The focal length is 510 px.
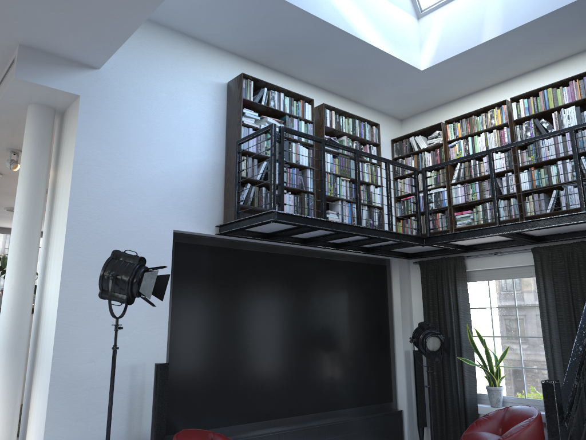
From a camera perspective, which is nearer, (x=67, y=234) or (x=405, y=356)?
(x=67, y=234)

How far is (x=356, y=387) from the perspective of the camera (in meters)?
6.18

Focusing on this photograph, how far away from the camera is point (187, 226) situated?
16.3ft

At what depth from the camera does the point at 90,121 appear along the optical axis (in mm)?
4540

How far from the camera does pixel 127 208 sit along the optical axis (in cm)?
461

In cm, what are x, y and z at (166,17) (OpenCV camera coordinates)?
(-126, -182, 508)

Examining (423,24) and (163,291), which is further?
(423,24)

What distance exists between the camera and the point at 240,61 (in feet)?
19.0

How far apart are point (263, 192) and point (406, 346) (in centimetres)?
307

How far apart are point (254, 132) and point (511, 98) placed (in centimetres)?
321

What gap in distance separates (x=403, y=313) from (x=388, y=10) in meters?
3.86

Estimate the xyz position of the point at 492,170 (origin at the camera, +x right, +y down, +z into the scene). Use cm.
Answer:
(211, -31, 535)

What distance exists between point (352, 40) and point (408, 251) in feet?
9.60

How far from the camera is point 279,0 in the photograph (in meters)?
4.82

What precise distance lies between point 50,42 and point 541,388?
6.07m

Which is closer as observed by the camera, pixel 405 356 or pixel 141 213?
pixel 141 213

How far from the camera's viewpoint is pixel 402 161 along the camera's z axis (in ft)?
23.5

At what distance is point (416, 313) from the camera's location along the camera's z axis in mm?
6917

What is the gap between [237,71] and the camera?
576 centimetres

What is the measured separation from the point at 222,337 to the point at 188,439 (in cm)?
127

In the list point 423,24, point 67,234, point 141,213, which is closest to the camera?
point 67,234

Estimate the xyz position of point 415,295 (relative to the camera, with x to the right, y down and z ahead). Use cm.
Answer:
(169, 132, 697)

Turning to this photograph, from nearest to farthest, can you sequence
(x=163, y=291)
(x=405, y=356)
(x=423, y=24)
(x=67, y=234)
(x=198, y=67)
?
(x=163, y=291) → (x=67, y=234) → (x=198, y=67) → (x=423, y=24) → (x=405, y=356)
